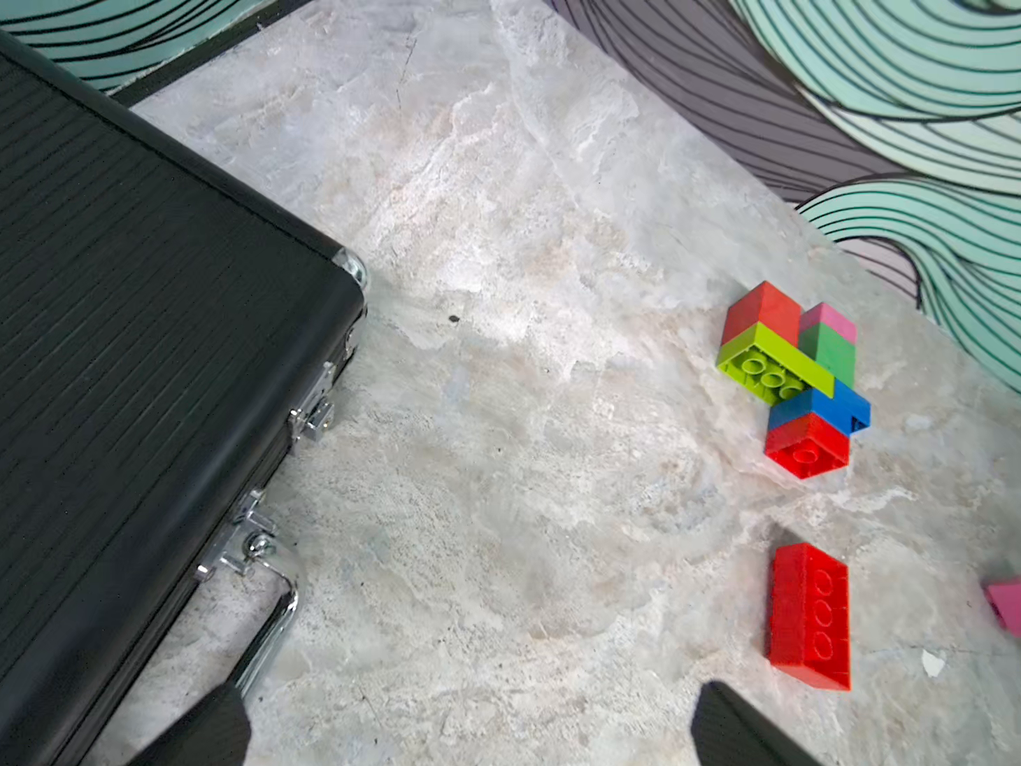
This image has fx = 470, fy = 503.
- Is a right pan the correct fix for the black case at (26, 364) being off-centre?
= no
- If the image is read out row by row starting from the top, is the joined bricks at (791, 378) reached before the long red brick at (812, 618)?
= yes
